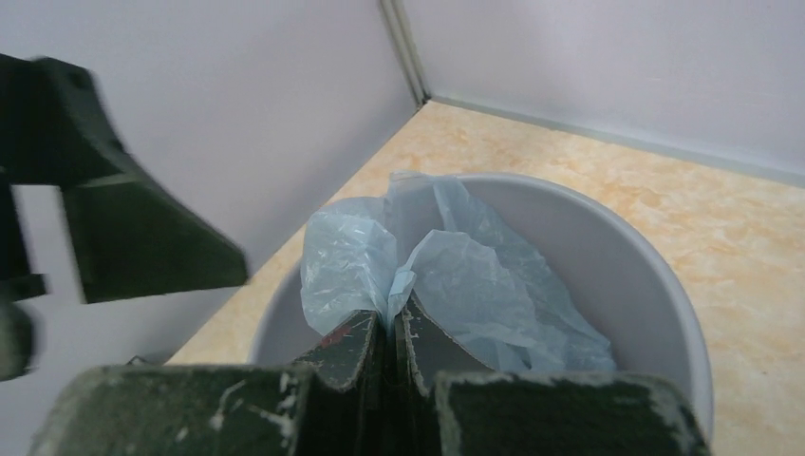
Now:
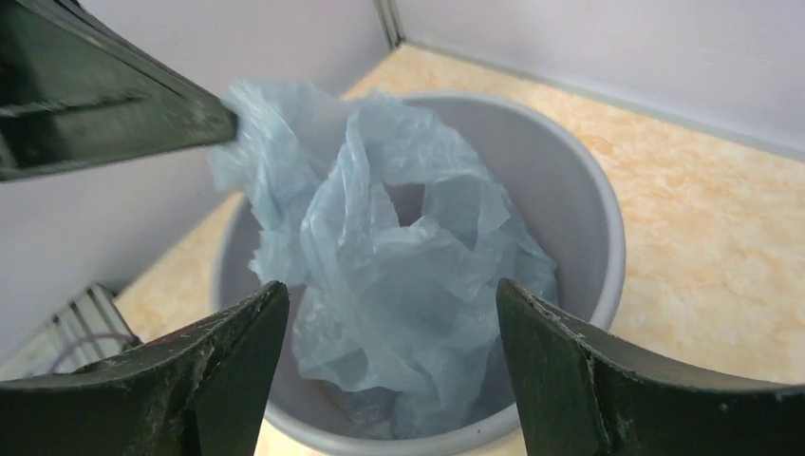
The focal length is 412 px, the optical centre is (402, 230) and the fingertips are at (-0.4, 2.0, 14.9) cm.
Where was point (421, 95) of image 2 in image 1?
[461, 177]
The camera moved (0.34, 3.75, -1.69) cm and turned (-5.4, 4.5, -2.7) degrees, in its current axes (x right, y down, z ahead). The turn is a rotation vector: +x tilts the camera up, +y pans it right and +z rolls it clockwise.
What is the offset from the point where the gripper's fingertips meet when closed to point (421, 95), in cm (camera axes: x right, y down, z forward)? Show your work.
Match in image 1: (461, 177)
Lens distortion: small
Corrected for the turn = (461, 177) rotated by (5.4, -4.5, 2.7) degrees = (432, 140)
Parallax in y = 140 - 95 = 45 px
Pixels from centre = 140 - 230 = -90 px
Depth = (focal length * move down - pixels from centre * move ahead) / parallax = (412 * 3.75 - (-90) * (-1.69)) / 45 = (1545 - 152.1) / 45 = 1392.9 / 45 = 31.0 cm
Right of the camera = (x - centre x) * depth / focal length = (421 - 402) * 31.0 / 412 = 1.4 cm
Down from the camera = (y - centre y) * depth / focal length = (95 - 230) * 31.0 / 412 = -10.2 cm
From the fingertips = (right, down, depth) - fingertips = (1.4, -10.2, 31.0) - (-0.4, 2.0, 14.9) = (1.8, -12.2, 16.1) cm
Between the fingers? no
